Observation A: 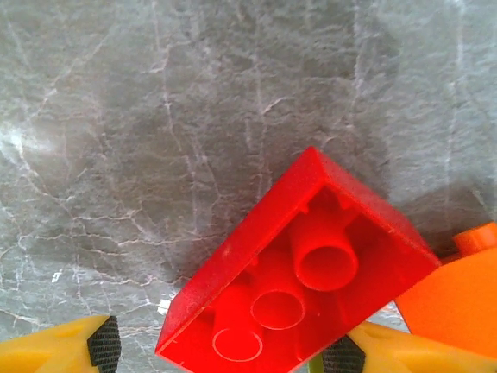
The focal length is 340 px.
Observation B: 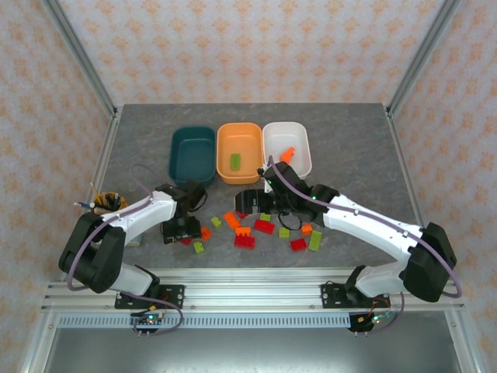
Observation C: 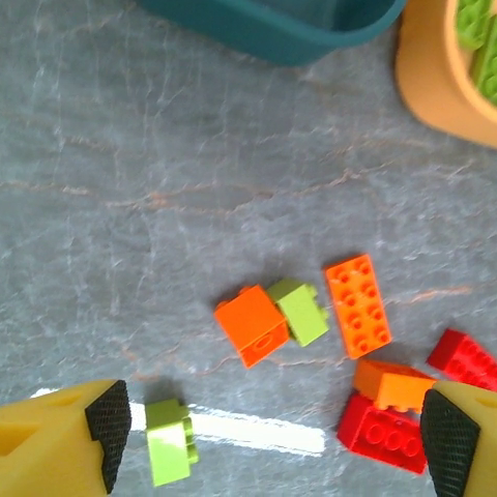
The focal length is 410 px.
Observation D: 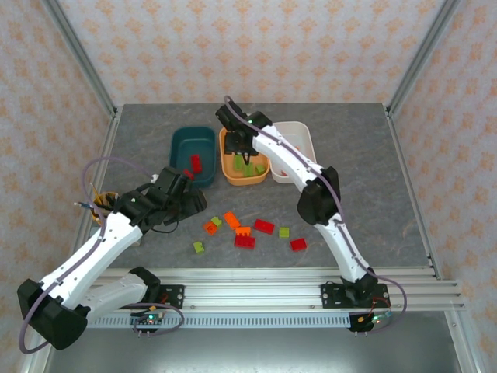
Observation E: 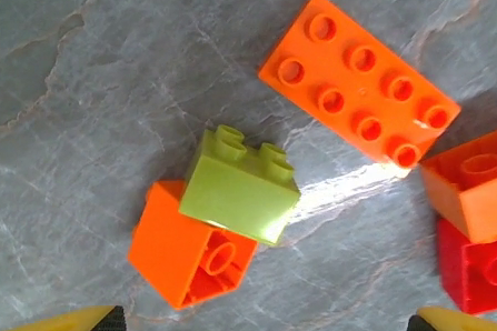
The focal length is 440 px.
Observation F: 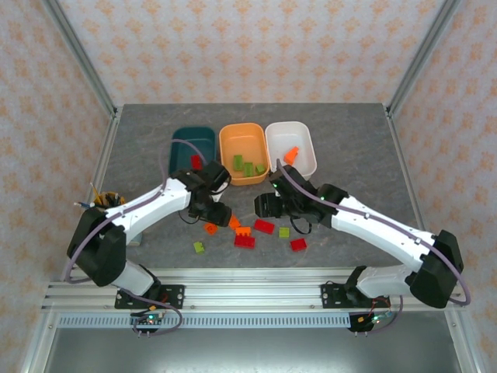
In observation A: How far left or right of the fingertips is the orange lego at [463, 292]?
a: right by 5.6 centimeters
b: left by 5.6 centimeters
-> a: right by 5.6 centimeters
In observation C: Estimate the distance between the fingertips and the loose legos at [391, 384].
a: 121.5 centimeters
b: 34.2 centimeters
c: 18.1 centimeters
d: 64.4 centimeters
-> c: 18.1 centimeters
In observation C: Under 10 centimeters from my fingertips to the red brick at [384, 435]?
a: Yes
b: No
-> b: No
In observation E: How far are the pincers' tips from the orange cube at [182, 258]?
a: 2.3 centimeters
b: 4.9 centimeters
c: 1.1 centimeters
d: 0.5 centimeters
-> b: 4.9 centimeters
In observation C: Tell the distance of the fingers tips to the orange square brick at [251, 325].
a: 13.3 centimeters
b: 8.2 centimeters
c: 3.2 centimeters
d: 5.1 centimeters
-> a: 13.3 centimeters
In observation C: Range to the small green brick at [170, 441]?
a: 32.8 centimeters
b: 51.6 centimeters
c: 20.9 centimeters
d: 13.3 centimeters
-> c: 20.9 centimeters
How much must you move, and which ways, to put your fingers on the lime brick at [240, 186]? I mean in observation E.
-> left by 0.7 centimeters, up by 1.2 centimeters, forward by 4.1 centimeters
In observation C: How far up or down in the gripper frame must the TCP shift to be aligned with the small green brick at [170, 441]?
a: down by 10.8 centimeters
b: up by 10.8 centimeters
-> a: down by 10.8 centimeters
